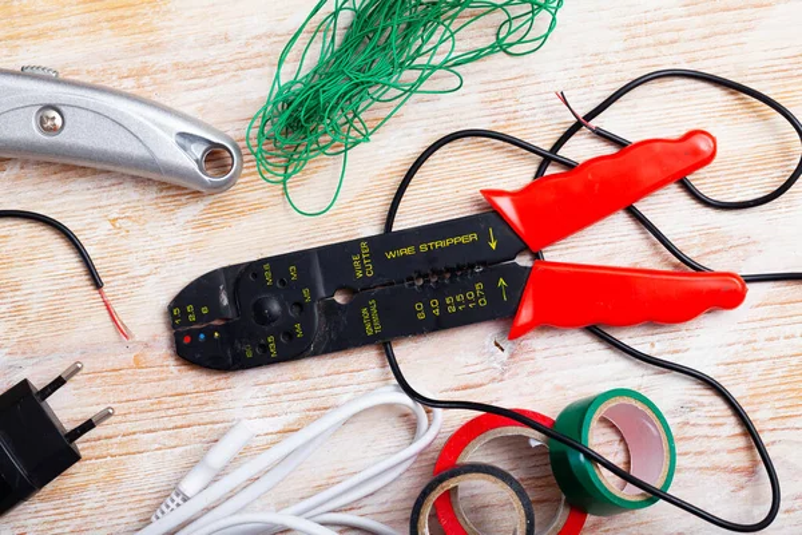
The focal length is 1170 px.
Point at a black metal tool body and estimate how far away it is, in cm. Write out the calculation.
Pixel: (360, 286)
Edge pixels: (175, 329), (525, 246)
Span in pixels = √((525 − 175)² + (329 − 246)²) = 360 px
Real span ≈ 13.7 cm
Distance from the camera = focal length × real span / span in pixels = 1170 × 13.7 / 360 = 44.5 cm
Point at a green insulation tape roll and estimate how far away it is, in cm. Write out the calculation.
Pixel: (636, 439)
Edge pixels: (568, 502), (655, 405)
Span in pixels = √((655 − 568)² + (502 − 405)²) = 130 px
Real span ≈ 4.6 cm
Distance from the camera = focal length × real span / span in pixels = 1170 × 4.6 / 130 = 41.4 cm
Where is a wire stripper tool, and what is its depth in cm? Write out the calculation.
Pixel: (455, 272)
Edge pixels: (174, 332), (735, 276)
Span in pixels = √((735 − 174)² + (332 − 276)²) = 564 px
Real span ≈ 21.4 cm
Distance from the camera = focal length × real span / span in pixels = 1170 × 21.4 / 564 = 44.4 cm
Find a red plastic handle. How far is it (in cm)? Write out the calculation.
Pixel: (599, 186)
Edge pixels: (508, 221), (714, 143)
Span in pixels = √((714 − 508)² + (221 − 143)²) = 220 px
Real span ≈ 8.2 cm
Distance from the camera = focal length × real span / span in pixels = 1170 × 8.2 / 220 = 43.6 cm
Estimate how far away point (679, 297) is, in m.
0.436
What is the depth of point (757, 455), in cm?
45.1
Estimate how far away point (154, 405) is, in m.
0.452
